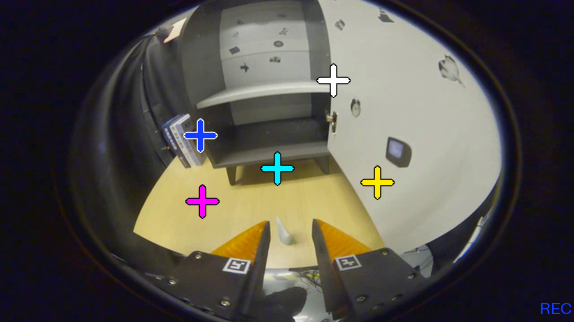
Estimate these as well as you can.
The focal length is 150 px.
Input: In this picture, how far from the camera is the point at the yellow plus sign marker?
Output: The scene depth at the point at the yellow plus sign marker is 20.4 centimeters.
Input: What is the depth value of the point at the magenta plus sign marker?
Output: The point at the magenta plus sign marker has a depth from the camera of 42.7 centimeters.
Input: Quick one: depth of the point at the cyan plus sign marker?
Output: Relative to the camera, the point at the cyan plus sign marker sits at a depth of 53.0 centimeters.
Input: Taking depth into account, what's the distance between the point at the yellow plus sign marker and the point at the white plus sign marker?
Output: In the real scene, the point at the yellow plus sign marker and the point at the white plus sign marker are separated by 26.2 centimeters, point to point.
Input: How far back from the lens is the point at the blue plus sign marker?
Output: From the viewpoint of this photo, the point at the blue plus sign marker is 30.9 centimeters away.
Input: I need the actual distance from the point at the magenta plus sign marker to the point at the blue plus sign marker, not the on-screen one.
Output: Taking depth into account, the point at the magenta plus sign marker and the point at the blue plus sign marker are 26.7 centimeters apart.
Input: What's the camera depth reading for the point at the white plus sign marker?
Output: The scene depth at the point at the white plus sign marker is 26.2 centimeters.
